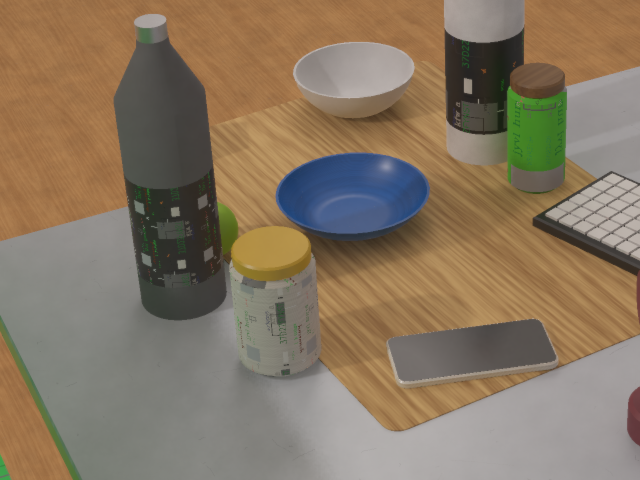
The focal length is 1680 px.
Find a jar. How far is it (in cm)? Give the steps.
Pixel: (275, 301)
Endpoints: (268, 226), (283, 375)
Span in pixels = √((283 - 268)² + (375 - 226)²) = 150 px
Physical span ≈ 14.2 cm
Distance = focal length · physical span / span in pixels = 1680 · 14.2 / 150 = 159.0 cm
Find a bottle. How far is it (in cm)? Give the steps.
Pixel: (169, 178)
Endpoints: (123, 173), (212, 160)
Span in pixels = √((212 - 123)² + (173 - 160)²) = 90 px
Physical span ≈ 8.7 cm
Distance = focal length · physical span / span in pixels = 1680 · 8.7 / 90 = 162.4 cm
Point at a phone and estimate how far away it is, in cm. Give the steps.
Pixel: (471, 353)
Endpoints: (391, 364), (551, 342)
Span in pixels = √((551 - 391)² + (364 - 342)²) = 162 px
Physical span ≈ 15.5 cm
Distance = focal length · physical span / span in pixels = 1680 · 15.5 / 162 = 160.7 cm
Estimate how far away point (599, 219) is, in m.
1.766
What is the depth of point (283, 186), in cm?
183.0
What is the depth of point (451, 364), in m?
1.587
